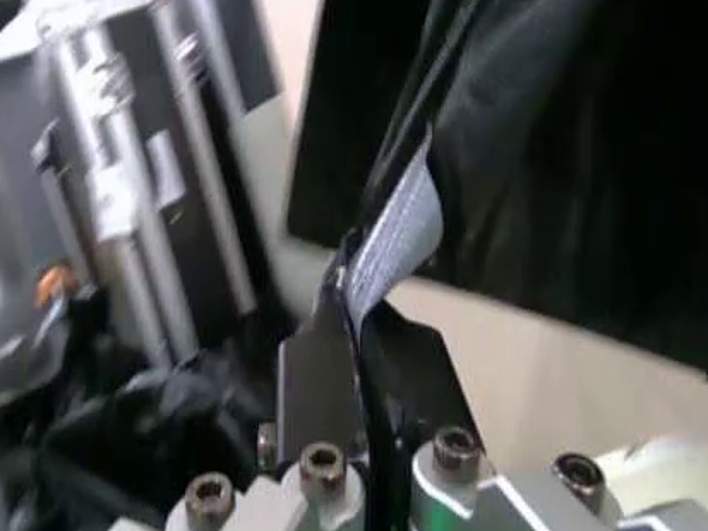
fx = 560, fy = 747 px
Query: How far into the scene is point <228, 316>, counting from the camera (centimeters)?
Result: 122.7 centimeters
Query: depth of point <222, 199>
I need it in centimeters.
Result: 123.5 centimeters
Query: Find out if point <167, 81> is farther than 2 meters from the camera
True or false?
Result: false
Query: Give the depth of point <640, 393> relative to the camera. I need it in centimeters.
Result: 51.4 centimeters
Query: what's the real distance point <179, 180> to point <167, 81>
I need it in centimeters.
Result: 16.2 centimeters
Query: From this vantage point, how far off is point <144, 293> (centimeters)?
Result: 113.6 centimeters
